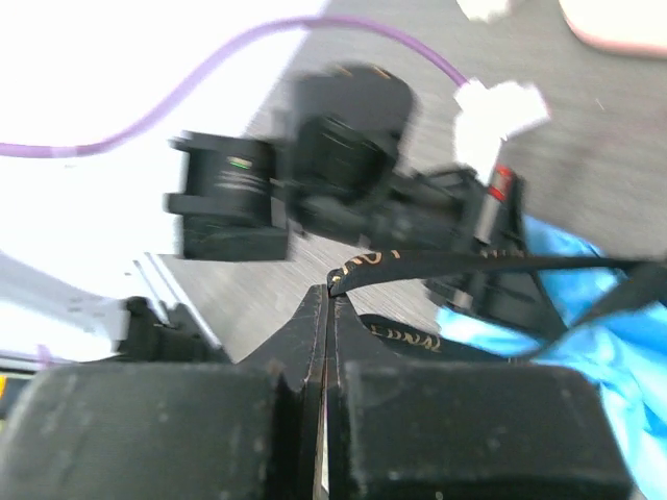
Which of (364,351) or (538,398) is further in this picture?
(364,351)

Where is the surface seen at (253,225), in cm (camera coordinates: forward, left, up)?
(24.7, 4.9, 1.5)

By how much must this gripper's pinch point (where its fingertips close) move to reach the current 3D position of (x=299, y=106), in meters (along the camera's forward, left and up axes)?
(0.059, 0.015, 0.091)

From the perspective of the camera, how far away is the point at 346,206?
262 millimetres

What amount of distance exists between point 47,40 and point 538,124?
0.65 meters

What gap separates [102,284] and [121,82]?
36.6 centimetres

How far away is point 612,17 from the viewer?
356mm

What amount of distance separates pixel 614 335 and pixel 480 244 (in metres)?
0.10

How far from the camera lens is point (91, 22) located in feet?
1.92

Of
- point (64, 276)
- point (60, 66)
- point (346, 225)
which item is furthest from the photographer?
point (64, 276)

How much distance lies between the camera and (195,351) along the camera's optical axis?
1.753 ft

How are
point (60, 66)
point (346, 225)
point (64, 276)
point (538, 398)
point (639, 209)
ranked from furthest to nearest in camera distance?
point (64, 276) > point (60, 66) > point (639, 209) > point (346, 225) > point (538, 398)

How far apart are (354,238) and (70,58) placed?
1.882ft

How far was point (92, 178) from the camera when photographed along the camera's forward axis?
67.4 cm

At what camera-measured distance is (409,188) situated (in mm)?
271

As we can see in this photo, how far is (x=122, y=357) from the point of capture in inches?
16.92

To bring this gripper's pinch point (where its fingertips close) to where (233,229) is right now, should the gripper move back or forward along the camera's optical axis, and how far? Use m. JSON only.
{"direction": "forward", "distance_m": 0.097}

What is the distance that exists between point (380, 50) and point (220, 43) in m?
0.30

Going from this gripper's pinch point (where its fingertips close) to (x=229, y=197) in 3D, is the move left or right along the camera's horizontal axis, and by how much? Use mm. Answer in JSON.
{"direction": "left", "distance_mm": 58}

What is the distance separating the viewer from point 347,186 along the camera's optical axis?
244mm

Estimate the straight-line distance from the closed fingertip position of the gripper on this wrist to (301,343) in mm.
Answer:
58

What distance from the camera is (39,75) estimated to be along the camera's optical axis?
0.58 metres

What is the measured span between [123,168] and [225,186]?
562 millimetres

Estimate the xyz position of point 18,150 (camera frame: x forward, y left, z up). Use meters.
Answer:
(0.233, 0.183, 0.057)

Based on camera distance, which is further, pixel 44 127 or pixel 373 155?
pixel 44 127

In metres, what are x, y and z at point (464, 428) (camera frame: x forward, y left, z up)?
(0.031, -0.010, -0.014)

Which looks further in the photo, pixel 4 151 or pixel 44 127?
pixel 44 127
